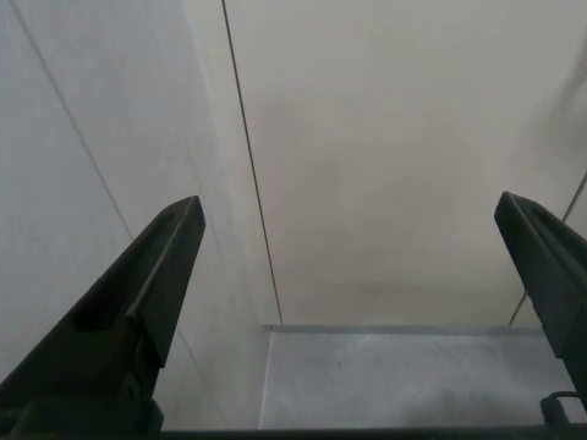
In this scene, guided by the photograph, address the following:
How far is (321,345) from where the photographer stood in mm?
770

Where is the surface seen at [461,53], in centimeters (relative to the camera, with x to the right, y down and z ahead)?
(15.4, -15.3, 35.3)

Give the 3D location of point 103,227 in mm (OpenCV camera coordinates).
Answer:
(-106, 4, 231)

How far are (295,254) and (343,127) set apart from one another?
8.37 inches

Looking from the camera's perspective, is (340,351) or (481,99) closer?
(481,99)

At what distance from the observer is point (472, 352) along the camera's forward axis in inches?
29.05

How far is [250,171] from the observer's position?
461 mm

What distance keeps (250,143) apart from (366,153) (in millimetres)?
127

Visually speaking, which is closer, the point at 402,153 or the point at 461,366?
the point at 402,153

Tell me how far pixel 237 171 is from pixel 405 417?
51.5 cm

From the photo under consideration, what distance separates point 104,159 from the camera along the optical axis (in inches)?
9.06

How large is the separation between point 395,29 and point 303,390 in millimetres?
603

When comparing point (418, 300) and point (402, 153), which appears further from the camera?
point (418, 300)

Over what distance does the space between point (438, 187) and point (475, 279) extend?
20.3 cm

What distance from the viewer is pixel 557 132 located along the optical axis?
40.2cm

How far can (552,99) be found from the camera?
0.38 meters

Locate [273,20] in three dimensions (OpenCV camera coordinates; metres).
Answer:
(-0.017, -0.172, 0.345)

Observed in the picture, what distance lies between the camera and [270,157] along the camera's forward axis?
0.44 meters

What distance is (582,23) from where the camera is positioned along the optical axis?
0.33 metres

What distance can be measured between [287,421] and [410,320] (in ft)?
0.89

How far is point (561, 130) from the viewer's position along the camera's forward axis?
0.40 meters
